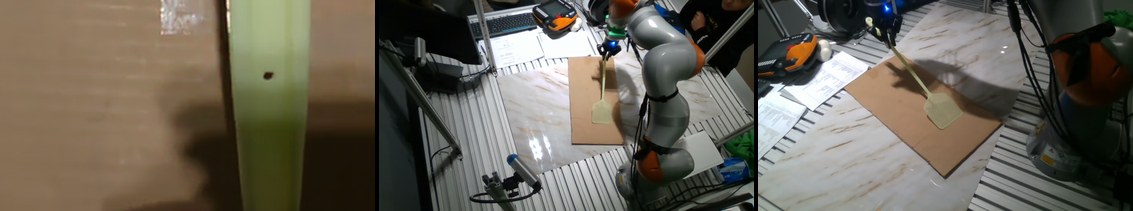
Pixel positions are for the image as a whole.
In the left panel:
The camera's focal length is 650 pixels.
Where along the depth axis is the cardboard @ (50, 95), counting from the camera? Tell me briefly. Close to 0.296 metres.
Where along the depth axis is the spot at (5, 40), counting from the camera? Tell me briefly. Close to 0.295 metres.
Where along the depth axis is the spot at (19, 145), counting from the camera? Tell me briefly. Close to 0.297 metres.
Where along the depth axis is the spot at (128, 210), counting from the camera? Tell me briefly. Close to 0.299 metres.
